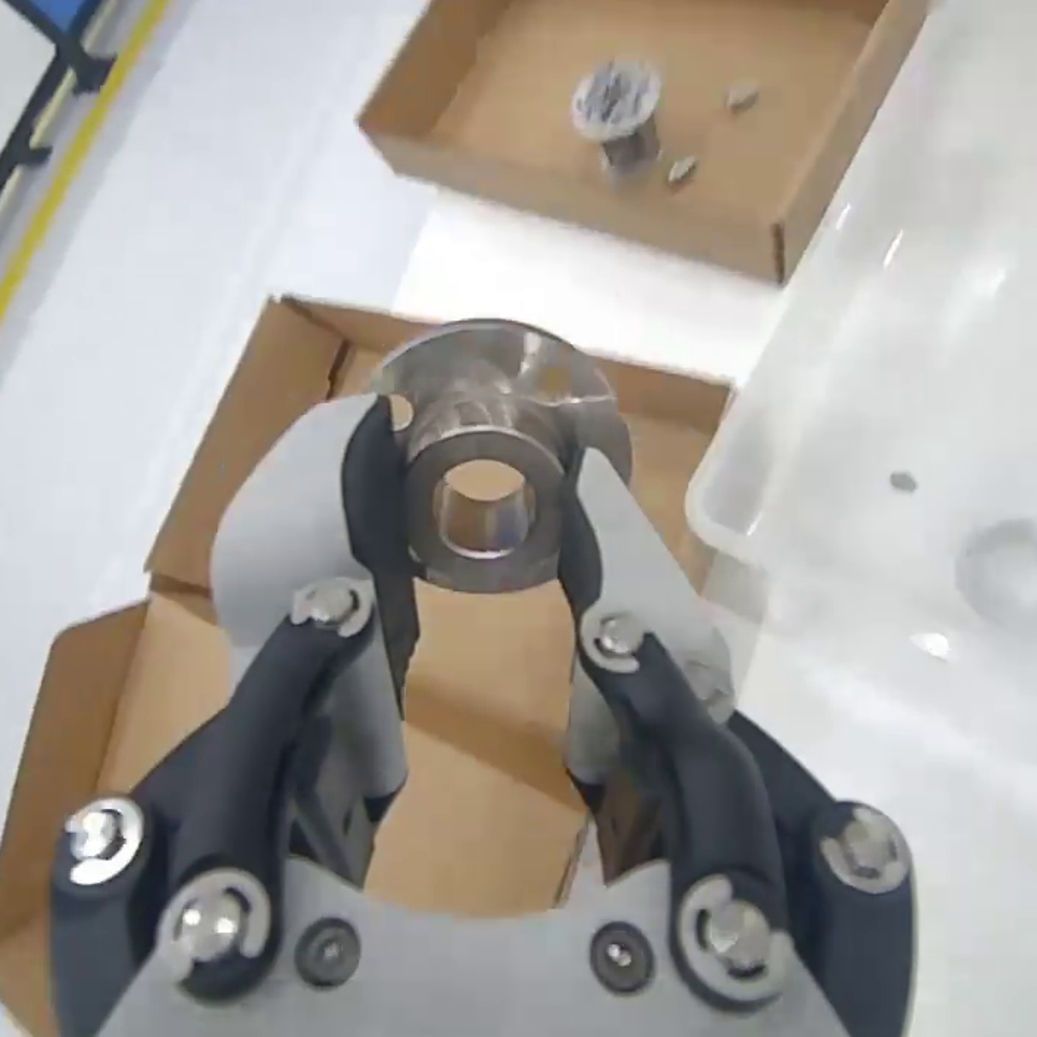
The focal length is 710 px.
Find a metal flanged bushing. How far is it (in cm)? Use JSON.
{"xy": [494, 405], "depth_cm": 13.3}
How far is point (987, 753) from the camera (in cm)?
30.3
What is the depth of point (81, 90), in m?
1.80
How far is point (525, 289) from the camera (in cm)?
47.2
